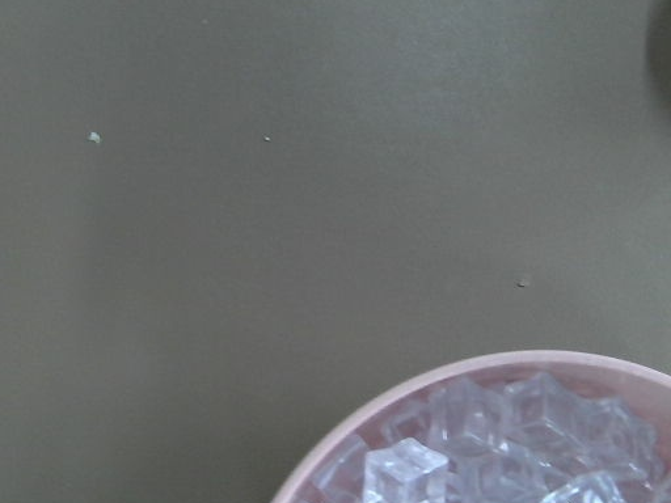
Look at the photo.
Operator: closer to camera: point x=355, y=198 or point x=489, y=436? Tell me briefly.
Robot: Point x=489, y=436 is nearer.
Operator: What's the z-distance of point x=264, y=5 from the camera in cm? Tell me briefly.
Robot: Approximately 30.6 cm.
Operator: Please determine how far apart point x=264, y=5 and point x=628, y=178 are. Answer in cm. Tell me briefly.
Robot: About 19.9 cm, straight-line.
